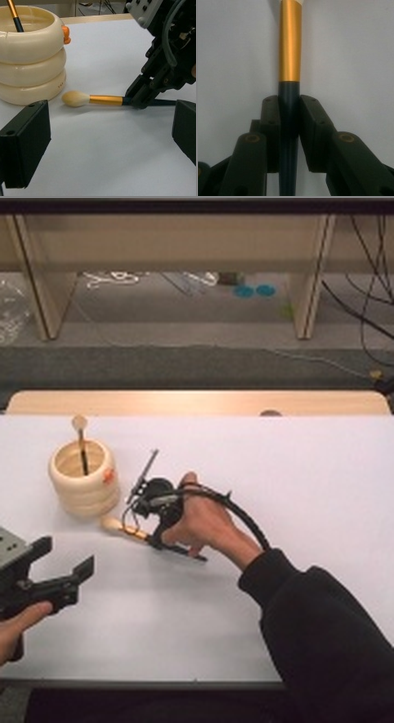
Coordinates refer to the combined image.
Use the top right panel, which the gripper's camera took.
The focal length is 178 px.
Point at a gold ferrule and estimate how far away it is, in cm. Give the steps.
Pixel: (291, 45)
Endpoints: (280, 40), (301, 41)
Size in the image = sqrt((301 - 280)**2 + (41 - 40)**2) = 21 px
True size ~ 1.1 cm
Distance = focal length * true size / size in the image = 178 * 1.1 / 21 = 9.3 cm
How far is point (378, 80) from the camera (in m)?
0.12
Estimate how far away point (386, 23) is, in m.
0.12
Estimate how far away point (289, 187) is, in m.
0.09
